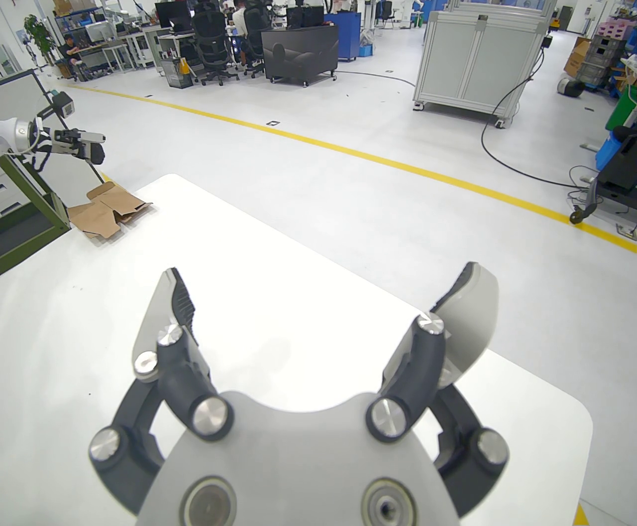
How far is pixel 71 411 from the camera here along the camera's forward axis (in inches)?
11.65

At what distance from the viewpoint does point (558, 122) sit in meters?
2.39

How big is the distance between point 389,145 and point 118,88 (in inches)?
127.93

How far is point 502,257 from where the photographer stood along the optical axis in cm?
122.3

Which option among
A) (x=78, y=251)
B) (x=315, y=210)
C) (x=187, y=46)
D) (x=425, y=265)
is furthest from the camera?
(x=187, y=46)

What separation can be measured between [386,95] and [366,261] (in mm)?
2570

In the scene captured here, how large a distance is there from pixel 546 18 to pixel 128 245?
3010mm

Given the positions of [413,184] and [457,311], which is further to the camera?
[413,184]

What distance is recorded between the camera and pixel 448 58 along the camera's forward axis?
2055mm

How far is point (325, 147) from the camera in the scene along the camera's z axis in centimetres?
201.3

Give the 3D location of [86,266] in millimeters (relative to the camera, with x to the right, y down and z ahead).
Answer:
(-475, 30, 454)

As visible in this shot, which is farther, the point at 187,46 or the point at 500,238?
the point at 187,46

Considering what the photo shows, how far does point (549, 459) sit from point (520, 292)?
109.0cm

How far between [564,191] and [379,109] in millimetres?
1824

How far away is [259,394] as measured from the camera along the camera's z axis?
31.1 cm

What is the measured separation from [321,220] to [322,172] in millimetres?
517

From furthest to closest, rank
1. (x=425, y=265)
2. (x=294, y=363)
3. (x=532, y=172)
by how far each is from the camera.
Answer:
(x=532, y=172)
(x=425, y=265)
(x=294, y=363)

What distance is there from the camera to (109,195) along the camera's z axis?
0.57 m

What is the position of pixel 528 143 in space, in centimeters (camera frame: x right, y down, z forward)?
(195.9, -101.3, 207.1)

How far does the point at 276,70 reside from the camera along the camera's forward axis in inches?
95.57

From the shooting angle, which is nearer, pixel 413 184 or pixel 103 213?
pixel 103 213

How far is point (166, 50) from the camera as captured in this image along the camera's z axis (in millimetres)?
2247

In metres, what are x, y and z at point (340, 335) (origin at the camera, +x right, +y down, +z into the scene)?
(0.035, 0.126, 0.357)
